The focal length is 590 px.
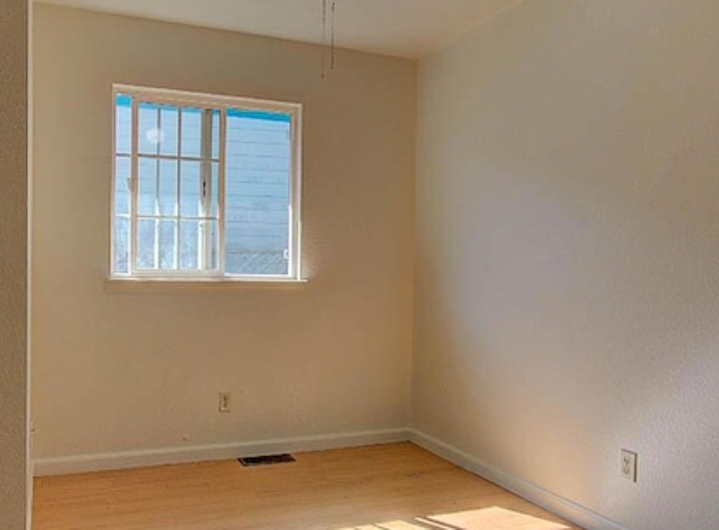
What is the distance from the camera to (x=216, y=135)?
339 cm

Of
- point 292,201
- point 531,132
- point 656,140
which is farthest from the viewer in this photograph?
point 292,201

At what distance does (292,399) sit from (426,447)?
2.90 ft

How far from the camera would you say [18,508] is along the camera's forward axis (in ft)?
6.76

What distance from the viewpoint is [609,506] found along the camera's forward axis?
8.67 feet

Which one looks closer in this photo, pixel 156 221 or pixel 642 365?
pixel 642 365

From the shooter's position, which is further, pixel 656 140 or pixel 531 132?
pixel 531 132

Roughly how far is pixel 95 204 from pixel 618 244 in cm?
252

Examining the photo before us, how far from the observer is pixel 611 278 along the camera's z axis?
2618 millimetres

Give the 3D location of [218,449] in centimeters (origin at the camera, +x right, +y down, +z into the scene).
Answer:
(-81, 105, 336)

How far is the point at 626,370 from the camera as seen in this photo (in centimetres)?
257

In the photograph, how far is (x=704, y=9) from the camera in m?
2.25

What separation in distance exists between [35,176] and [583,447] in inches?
116

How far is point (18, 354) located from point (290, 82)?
7.21ft

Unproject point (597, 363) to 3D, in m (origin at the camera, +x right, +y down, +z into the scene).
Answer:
(1.01, 0.42, 2.69)

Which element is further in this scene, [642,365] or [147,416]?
[147,416]

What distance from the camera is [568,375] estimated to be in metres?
2.83

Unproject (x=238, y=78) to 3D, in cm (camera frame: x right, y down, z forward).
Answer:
(-71, -109, 336)

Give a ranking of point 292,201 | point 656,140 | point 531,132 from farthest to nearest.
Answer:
1. point 292,201
2. point 531,132
3. point 656,140

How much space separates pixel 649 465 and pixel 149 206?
2672 mm

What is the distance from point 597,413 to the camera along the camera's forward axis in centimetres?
269

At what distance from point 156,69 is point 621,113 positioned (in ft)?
7.64

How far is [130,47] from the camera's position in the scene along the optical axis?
308 cm
